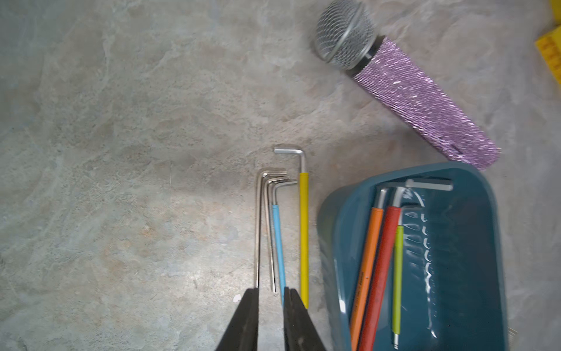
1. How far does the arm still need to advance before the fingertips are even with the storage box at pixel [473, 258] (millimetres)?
83
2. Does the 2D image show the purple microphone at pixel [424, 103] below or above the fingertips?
above
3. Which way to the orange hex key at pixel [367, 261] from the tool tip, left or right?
right
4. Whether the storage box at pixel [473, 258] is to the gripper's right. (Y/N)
Y
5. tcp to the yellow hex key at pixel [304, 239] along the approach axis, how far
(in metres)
0.098
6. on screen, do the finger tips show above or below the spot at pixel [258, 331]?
above
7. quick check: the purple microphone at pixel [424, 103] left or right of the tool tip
right
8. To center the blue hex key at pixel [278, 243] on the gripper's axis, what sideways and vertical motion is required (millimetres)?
4 right, 62 down
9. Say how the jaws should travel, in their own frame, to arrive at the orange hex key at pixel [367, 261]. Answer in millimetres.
104 right, 89 down, 96 forward
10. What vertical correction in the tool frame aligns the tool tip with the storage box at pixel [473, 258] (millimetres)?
70 down
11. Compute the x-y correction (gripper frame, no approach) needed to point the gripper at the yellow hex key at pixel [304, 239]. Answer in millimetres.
31 right, 61 down
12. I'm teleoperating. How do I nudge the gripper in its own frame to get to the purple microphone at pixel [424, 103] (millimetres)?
157 right, 62 up, 154 forward
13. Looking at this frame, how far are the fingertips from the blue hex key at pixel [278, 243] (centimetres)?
11.3
